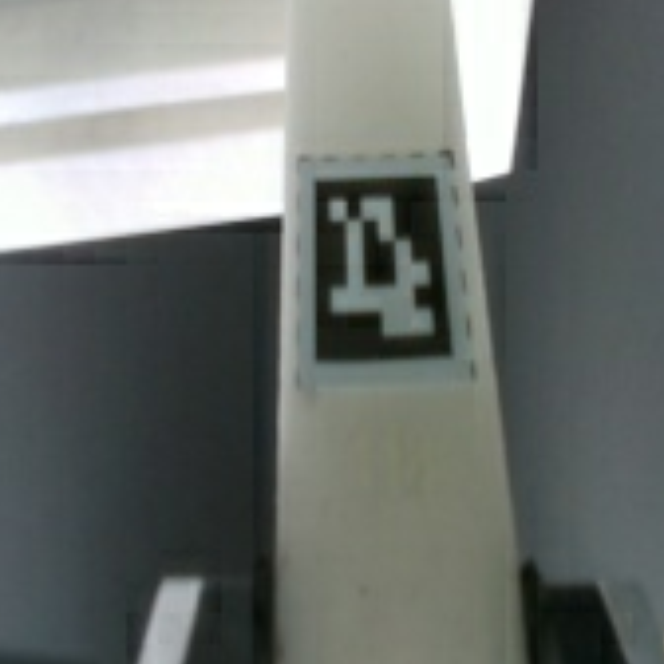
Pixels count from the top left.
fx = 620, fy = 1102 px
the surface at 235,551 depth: 35 cm
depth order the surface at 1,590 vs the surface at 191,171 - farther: the surface at 1,590
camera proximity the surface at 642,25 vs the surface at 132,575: the surface at 642,25
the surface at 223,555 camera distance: 35 cm
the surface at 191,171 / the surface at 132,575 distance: 20 cm
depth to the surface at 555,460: 32 cm
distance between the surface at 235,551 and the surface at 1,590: 13 cm
